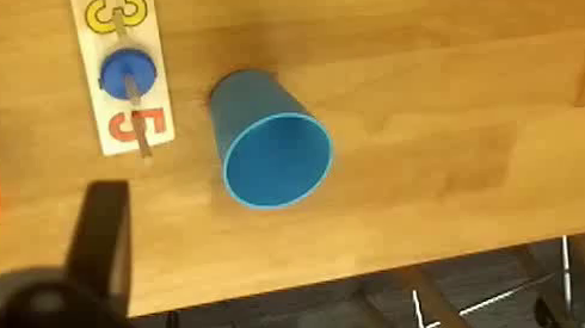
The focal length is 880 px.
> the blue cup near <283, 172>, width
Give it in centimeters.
9.8
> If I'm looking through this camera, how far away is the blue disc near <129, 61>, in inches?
23.4
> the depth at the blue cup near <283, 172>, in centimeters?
61.6
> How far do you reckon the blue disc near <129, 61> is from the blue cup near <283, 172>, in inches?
5.2
